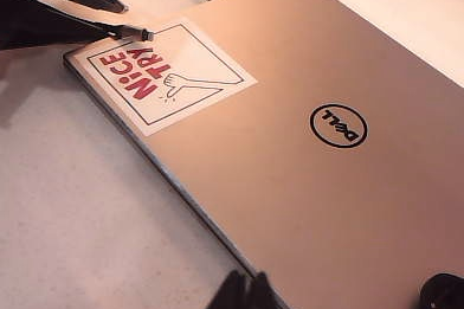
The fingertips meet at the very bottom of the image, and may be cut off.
### Along the line the hand is pointing, how far ahead of the fingertips does the closed laptop at (365, 160) lie? Answer in a sentence.
Measured along the approach axis, the fingertips are short of the closed laptop at (365, 160) by 21.0 cm.

### How far is the closed laptop at (365, 160) laterally from where the fingertips are? Answer in a sentence.
Seen from the wrist camera, the closed laptop at (365, 160) is offset from the fingertips by 4.6 cm right.

